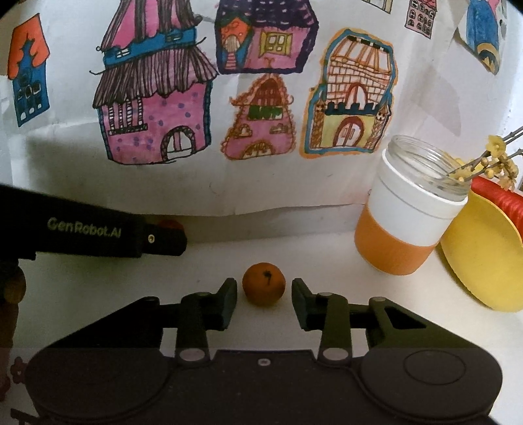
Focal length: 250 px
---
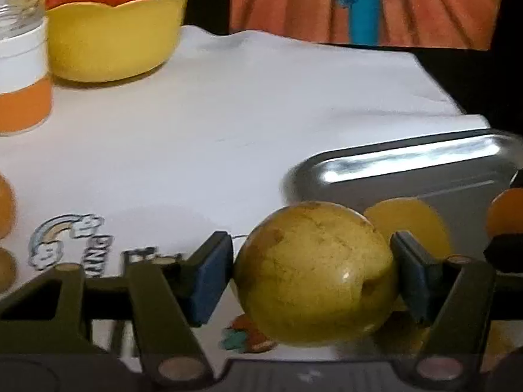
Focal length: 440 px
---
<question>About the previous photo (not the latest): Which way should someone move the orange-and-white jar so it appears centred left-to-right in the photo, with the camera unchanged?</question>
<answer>left</answer>
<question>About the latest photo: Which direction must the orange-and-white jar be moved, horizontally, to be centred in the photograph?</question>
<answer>right</answer>
